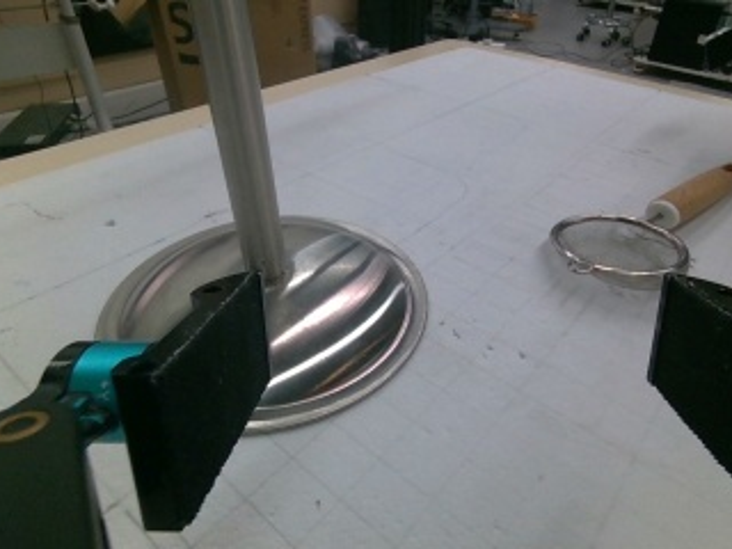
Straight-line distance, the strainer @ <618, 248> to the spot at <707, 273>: 5 centimeters.
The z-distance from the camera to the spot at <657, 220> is 29 centimeters.
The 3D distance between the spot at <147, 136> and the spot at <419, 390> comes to 32 centimeters.
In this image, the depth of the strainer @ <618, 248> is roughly 28 centimeters.
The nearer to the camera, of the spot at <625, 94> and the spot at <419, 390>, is the spot at <419, 390>.
